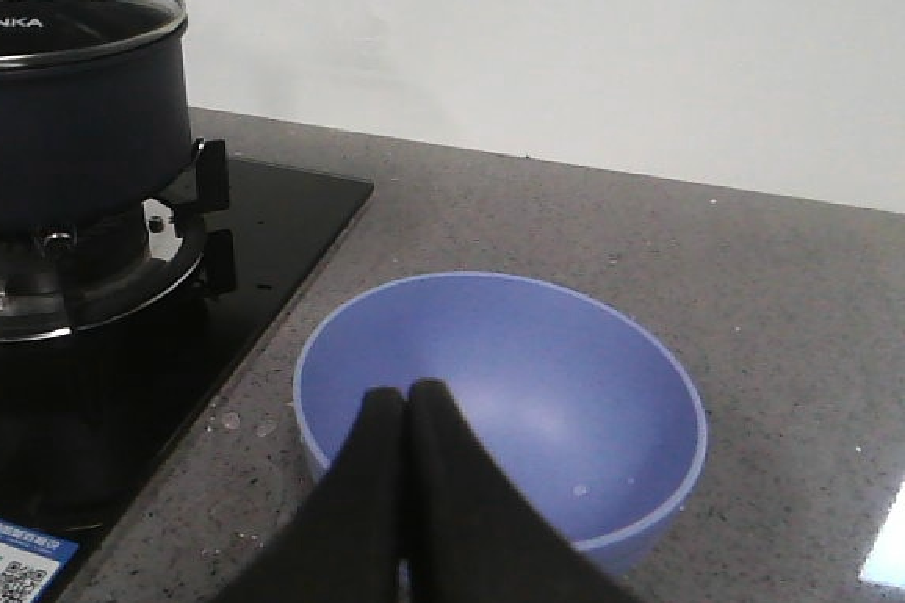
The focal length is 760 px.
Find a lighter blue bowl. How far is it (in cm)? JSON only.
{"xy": [583, 406], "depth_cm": 33.3}
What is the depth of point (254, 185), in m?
0.57
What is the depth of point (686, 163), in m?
0.63
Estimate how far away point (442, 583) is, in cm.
6.8
